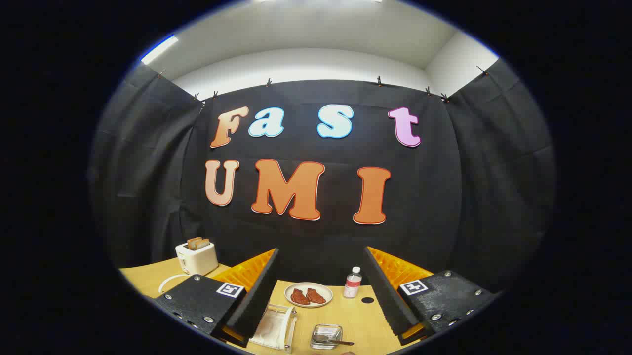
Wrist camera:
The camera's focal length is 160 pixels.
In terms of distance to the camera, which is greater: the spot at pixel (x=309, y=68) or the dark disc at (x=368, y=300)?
the spot at pixel (x=309, y=68)

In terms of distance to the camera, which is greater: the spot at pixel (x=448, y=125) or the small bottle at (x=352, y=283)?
the spot at pixel (x=448, y=125)

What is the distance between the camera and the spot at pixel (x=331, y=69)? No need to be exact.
approx. 88 cm

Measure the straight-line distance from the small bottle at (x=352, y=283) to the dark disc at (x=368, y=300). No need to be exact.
approx. 13 cm

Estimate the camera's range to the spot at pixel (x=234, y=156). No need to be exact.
approx. 80 cm

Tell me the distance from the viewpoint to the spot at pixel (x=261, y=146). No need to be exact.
approx. 79 cm

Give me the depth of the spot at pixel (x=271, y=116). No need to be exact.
approx. 82 cm

